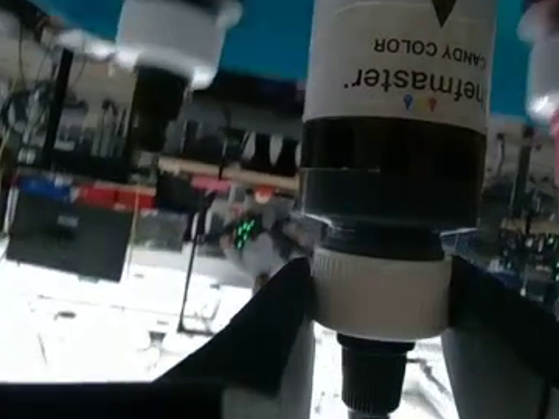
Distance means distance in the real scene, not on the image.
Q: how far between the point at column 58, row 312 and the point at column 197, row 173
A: 237 cm
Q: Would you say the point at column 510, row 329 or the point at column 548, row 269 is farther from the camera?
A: the point at column 548, row 269
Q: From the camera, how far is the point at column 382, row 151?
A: 8 cm
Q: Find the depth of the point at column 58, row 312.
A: 441 cm
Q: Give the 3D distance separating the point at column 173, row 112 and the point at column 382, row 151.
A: 8 cm
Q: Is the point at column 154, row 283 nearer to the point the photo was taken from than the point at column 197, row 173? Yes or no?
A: no
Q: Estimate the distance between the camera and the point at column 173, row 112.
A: 14 cm
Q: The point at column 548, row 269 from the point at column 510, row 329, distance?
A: 377 cm
